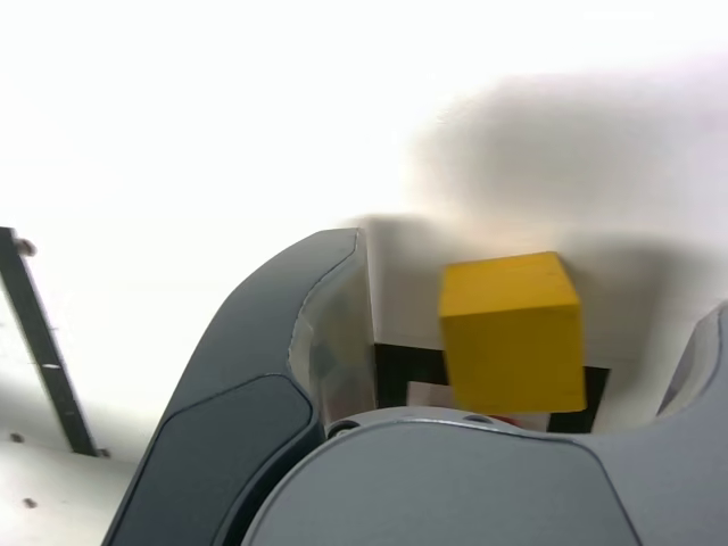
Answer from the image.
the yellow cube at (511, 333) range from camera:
135 millimeters
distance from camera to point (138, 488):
61 millimeters
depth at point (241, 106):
161 millimeters
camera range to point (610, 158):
143 millimeters
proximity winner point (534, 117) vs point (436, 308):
point (534, 117)
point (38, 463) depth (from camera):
288 millimeters
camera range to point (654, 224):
149 millimeters
